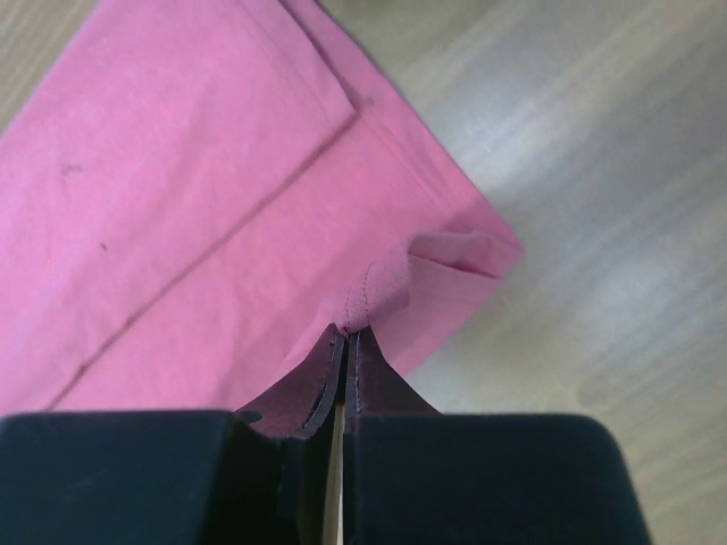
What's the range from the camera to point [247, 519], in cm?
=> Close to 4.0 centimeters.
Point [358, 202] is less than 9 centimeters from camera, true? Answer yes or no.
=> no
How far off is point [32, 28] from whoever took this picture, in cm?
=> The camera is 25.1 centimeters from point [32, 28].
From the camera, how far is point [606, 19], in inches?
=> I'd say 7.5 inches.
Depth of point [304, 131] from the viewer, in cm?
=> Its depth is about 22.5 centimeters.
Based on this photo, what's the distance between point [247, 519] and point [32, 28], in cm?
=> Close to 31.9 centimeters.
